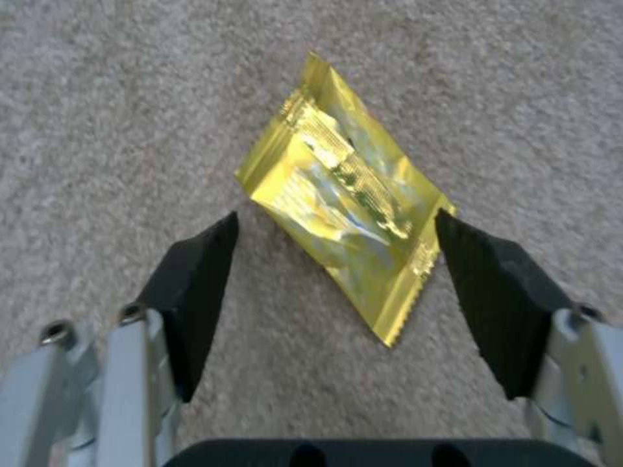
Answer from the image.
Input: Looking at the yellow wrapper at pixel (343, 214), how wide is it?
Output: roughly 50 millimeters
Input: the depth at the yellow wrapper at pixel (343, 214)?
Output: 119 millimeters.
